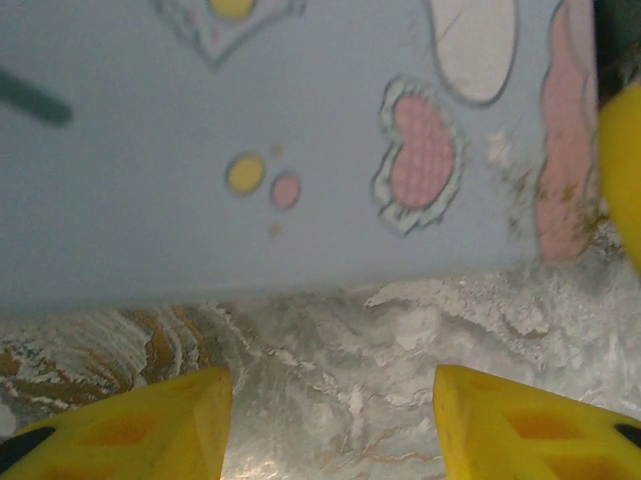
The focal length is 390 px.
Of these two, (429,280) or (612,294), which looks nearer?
(429,280)

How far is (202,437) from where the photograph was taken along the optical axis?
0.075 metres

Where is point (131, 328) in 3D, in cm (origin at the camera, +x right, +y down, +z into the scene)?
(-4.8, 2.2, 9.7)

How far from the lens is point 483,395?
0.240 feet

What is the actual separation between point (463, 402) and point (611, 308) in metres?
0.226

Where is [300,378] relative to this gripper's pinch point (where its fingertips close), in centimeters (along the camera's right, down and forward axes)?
(-0.9, 0.8, 2.9)

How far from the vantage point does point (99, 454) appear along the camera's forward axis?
0.058 meters

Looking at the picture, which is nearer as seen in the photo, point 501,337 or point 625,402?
point 501,337

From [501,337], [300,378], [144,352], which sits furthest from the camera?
[501,337]

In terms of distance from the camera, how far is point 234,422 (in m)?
0.110

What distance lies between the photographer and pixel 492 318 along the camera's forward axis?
17.5 centimetres

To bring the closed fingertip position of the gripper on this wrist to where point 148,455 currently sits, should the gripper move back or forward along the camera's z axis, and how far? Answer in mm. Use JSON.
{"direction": "back", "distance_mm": 36}

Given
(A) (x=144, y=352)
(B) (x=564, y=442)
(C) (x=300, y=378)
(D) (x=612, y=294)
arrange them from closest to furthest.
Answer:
1. (B) (x=564, y=442)
2. (A) (x=144, y=352)
3. (C) (x=300, y=378)
4. (D) (x=612, y=294)

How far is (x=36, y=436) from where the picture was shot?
2.45 inches

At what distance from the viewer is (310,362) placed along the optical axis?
124mm

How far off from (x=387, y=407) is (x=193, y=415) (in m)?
0.088

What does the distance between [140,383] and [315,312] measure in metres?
0.053

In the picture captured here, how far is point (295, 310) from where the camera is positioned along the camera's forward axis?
0.122m

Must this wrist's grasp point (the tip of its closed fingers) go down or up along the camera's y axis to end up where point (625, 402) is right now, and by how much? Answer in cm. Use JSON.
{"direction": "down", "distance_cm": 6.8}

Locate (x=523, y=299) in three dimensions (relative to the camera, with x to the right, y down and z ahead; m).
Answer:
(0.096, 0.029, 0.189)

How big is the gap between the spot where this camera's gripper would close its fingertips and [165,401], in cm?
3.7

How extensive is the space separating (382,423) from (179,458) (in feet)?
0.299

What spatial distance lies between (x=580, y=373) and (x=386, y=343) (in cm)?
14.7

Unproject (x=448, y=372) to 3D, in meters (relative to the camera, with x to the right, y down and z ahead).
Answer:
(0.027, 0.029, 0.086)

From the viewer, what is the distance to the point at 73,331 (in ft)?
0.297

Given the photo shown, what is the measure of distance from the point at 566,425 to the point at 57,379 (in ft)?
0.343

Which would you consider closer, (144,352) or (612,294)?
(144,352)
